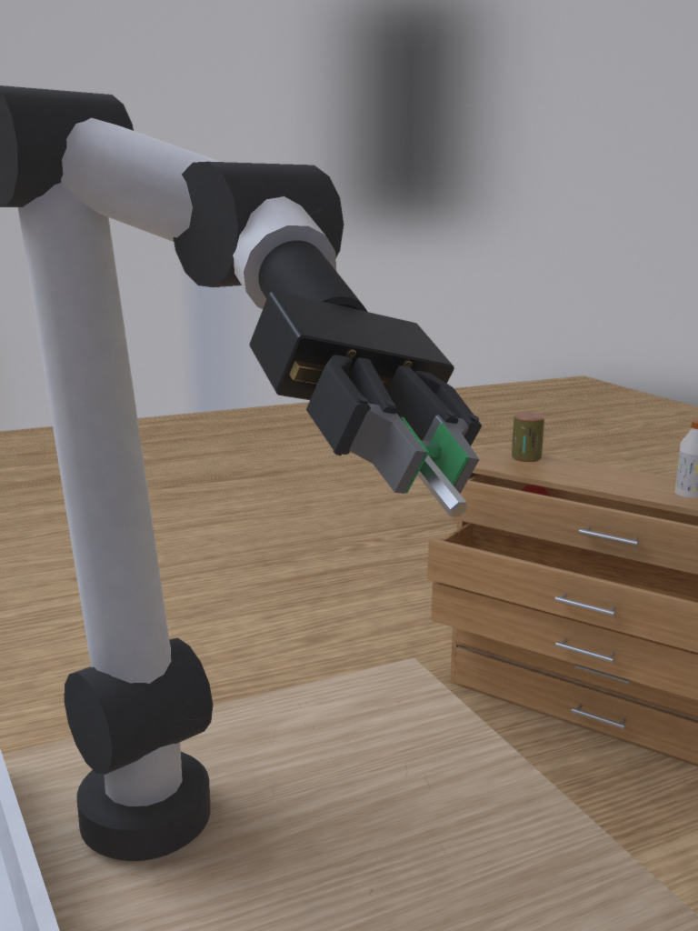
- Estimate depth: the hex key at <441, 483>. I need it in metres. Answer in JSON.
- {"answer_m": 0.396}
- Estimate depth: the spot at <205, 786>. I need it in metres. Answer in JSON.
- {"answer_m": 0.719}
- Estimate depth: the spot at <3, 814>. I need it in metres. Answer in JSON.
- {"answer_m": 0.631}
